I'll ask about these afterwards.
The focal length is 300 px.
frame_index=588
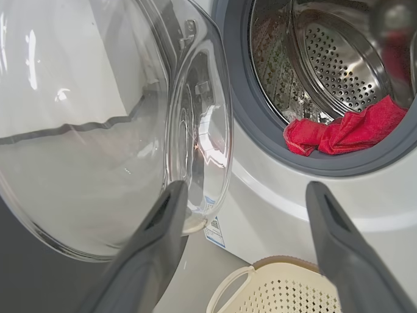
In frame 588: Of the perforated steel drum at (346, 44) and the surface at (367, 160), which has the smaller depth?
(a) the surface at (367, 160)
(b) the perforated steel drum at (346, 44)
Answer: (a)
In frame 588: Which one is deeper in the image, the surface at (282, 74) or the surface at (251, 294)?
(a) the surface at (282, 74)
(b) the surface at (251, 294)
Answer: (a)
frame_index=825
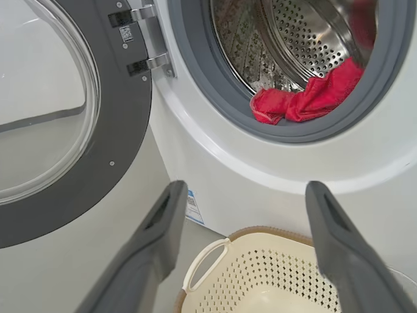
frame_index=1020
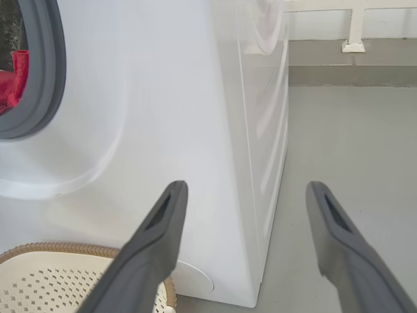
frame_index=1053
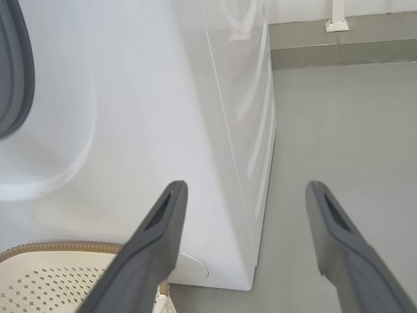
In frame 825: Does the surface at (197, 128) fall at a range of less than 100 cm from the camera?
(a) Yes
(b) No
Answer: (a)
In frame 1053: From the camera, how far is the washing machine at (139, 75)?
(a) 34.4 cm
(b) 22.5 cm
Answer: (b)
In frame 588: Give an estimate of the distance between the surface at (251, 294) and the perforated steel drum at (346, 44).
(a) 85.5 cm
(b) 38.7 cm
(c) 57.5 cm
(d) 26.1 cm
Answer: (c)
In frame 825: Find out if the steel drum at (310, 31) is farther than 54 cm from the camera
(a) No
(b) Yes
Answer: (b)
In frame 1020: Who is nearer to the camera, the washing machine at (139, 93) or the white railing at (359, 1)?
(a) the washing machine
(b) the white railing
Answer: (a)
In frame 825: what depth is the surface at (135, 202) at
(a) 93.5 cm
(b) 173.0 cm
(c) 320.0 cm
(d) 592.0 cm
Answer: (a)
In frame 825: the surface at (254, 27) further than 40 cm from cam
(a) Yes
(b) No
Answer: (a)
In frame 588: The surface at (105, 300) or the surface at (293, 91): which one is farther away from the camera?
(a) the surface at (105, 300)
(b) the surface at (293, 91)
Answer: (b)
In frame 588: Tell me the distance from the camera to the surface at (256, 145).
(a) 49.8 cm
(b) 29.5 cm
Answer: (a)
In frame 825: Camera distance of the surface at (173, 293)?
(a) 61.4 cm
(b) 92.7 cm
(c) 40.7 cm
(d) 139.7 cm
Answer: (a)
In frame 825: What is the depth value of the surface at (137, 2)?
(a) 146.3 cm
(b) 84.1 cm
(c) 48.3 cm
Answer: (c)
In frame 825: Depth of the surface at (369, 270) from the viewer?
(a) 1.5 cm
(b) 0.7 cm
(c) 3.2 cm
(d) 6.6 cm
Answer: (d)
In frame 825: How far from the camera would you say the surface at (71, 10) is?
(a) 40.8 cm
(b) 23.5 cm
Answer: (a)
